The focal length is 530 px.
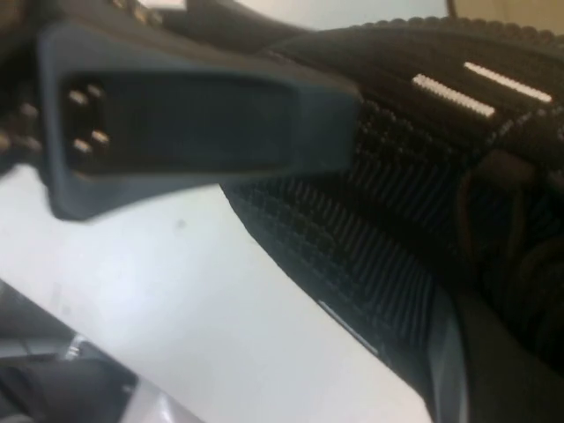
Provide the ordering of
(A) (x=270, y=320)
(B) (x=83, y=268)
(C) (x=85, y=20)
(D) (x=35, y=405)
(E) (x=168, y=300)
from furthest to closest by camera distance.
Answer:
1. (B) (x=83, y=268)
2. (E) (x=168, y=300)
3. (A) (x=270, y=320)
4. (D) (x=35, y=405)
5. (C) (x=85, y=20)

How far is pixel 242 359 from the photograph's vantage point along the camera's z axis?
421 mm

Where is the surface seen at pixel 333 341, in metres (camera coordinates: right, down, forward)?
(0.043, 0.091, 0.390)

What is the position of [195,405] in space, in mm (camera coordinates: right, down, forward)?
(-65, 154, 435)

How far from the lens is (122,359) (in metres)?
0.47

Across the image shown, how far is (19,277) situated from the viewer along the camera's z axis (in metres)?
0.55

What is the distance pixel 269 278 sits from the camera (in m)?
0.42

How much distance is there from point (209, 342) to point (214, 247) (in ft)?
0.26

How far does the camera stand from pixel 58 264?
1.718 feet

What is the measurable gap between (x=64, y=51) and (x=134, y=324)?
0.38m

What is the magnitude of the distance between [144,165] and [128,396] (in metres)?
0.36

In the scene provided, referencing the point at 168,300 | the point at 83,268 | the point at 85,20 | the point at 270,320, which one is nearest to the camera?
the point at 85,20

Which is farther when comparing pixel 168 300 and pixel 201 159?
pixel 168 300

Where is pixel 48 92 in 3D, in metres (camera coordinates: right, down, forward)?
(-0.053, -0.029, 0.125)

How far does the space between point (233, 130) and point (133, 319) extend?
1.230ft

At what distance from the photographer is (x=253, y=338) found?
1.375 feet

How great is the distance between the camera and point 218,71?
12.9 cm

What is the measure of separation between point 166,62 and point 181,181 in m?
0.03

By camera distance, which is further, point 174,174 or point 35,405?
point 35,405

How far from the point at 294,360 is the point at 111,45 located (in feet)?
1.04

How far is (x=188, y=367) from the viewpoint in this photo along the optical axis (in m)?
0.44

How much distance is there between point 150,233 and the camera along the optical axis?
1.575 feet
